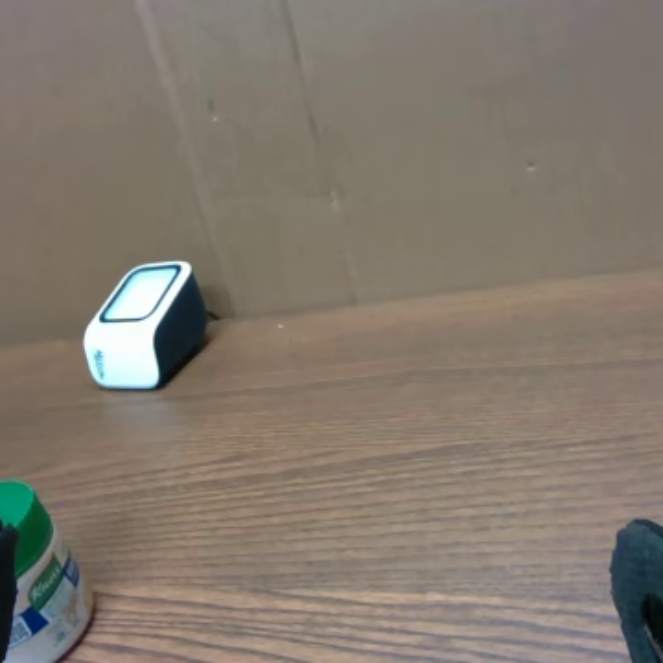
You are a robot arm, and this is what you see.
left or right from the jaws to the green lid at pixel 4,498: Left.
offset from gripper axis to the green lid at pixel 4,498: Left: 173 mm; down: 141 mm.
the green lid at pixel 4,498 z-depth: 315 mm.
